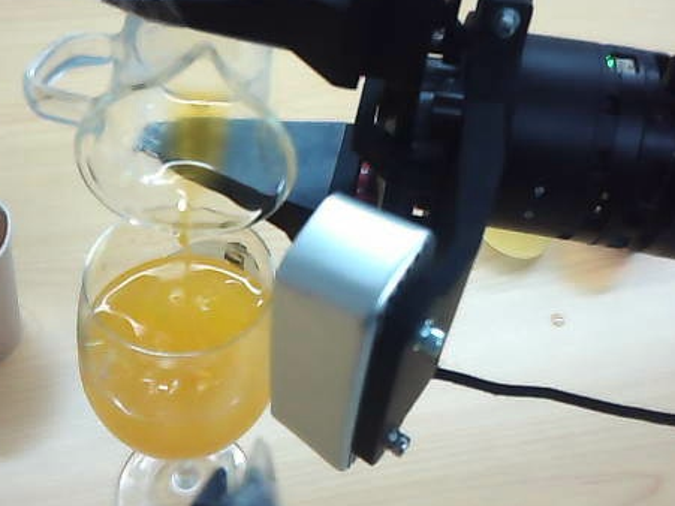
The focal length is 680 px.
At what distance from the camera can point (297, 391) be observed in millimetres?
149

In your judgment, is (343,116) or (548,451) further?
(343,116)

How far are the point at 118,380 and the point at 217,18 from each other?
0.128 metres

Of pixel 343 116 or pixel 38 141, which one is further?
pixel 343 116

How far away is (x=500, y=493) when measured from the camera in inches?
16.11

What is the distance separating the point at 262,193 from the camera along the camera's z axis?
0.646 feet

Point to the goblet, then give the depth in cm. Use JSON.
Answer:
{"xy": [175, 388], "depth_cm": 23.1}

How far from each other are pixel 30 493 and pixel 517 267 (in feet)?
1.178

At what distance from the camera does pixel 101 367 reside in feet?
0.763

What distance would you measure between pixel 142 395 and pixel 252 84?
0.379 ft

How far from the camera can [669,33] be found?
0.779m

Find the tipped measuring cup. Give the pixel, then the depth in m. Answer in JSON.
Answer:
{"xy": [184, 126], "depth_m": 0.187}

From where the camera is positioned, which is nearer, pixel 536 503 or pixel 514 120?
pixel 514 120

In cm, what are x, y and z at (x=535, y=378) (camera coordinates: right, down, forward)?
(13.0, 8.2, 46.3)

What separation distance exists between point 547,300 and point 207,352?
1.112 feet

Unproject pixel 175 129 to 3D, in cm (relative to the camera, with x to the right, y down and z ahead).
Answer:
(-4.6, -3.5, 19.1)

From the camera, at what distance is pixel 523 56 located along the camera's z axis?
179 mm

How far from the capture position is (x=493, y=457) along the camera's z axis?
42.2cm

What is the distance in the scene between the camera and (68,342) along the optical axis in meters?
0.423
